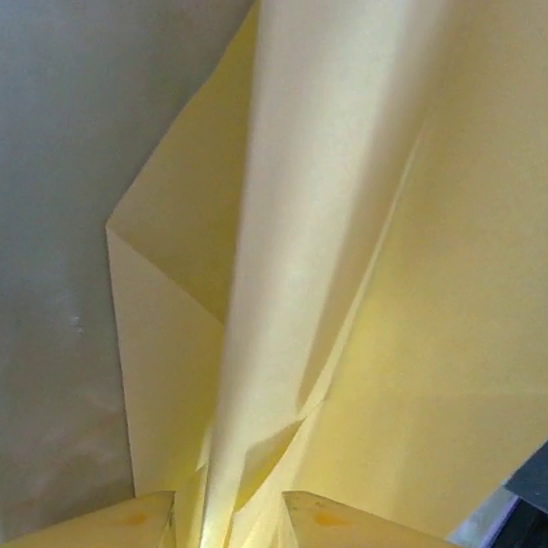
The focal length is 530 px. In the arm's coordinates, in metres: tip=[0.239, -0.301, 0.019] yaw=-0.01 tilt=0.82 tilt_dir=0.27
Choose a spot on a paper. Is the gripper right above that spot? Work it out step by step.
Paper: at (376, 146)
Spot straight below the gripper: (218, 476)
Error right in the image ≈ 0.030 m
Error up in the image ≈ 0.059 m
Image right, in the arm's axes = (cos(yaw), sin(yaw)) = (cos(-0.01), sin(-0.01)) = (1.000, -0.010)
Image up, in the arm's axes = (-sin(yaw), cos(yaw)) = (0.010, 1.000)
Move = error right · image right + error up · image up = 0.030 · (1.000, -0.010) + 0.059 · (0.010, 1.000) = (0.031, 0.059) m
New position = tip + move = (0.239, -0.301) + (0.031, 0.059) = (0.270, -0.242) m
Length of the move = √(0.031² + 0.059²) = 0.067 m
Lined up (within 0.02 m)? 0.067 ≥ 0.02, so no
